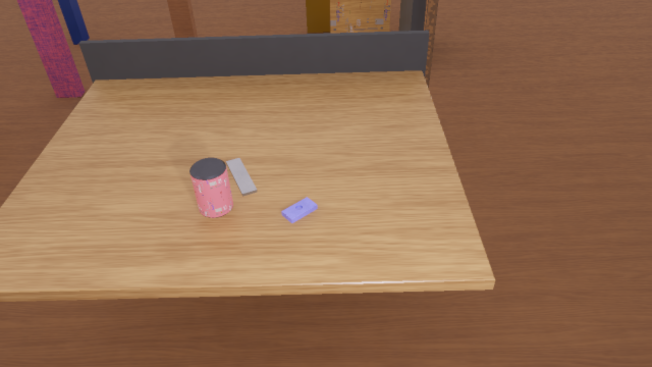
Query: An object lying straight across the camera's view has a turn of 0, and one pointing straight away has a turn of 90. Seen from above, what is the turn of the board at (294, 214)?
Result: 41 deg
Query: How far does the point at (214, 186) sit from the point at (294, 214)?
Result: 7 in
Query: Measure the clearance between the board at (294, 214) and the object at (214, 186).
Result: 4 in
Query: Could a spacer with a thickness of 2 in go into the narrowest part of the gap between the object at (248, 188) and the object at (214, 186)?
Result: no
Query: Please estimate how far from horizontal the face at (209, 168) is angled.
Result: 0 deg
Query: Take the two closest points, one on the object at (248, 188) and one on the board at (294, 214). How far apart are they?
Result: 4 in
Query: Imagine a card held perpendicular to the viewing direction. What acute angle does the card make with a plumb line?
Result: 39 deg
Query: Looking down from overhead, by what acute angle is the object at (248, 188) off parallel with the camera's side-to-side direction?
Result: 66 deg
